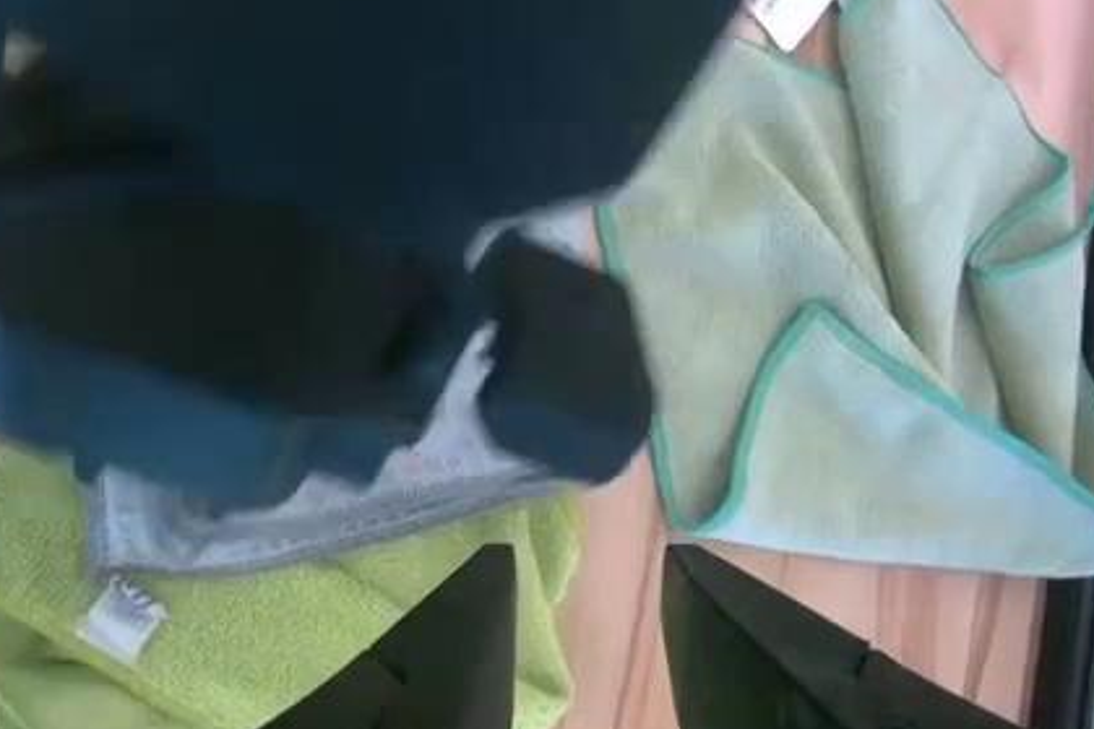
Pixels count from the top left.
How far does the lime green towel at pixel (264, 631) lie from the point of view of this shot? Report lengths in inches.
The lime green towel at pixel (264, 631) sits about 11 in away.
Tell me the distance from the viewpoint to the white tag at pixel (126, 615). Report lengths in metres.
About 0.26 m.
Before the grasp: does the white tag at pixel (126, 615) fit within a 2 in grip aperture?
Yes
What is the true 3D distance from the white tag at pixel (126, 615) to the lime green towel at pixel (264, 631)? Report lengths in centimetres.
Straight line: 4 cm.
